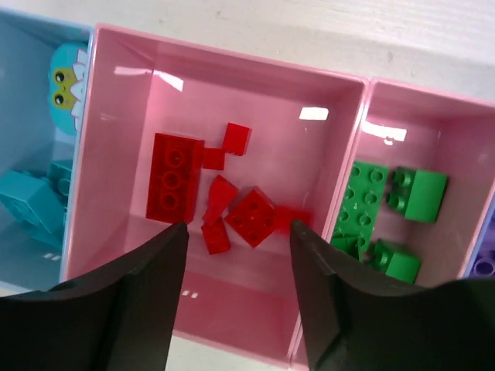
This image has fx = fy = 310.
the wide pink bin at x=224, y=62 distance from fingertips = 0.094 meters
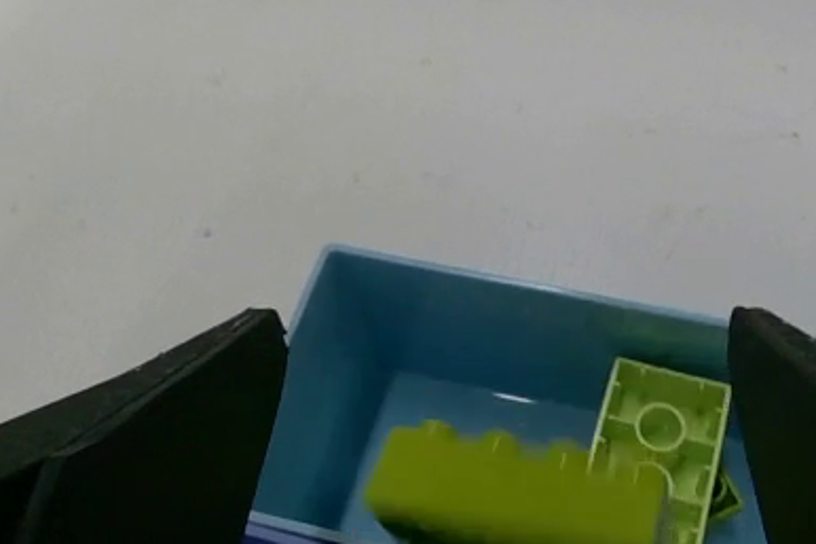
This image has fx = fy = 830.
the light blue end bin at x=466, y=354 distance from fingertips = 0.106 meters
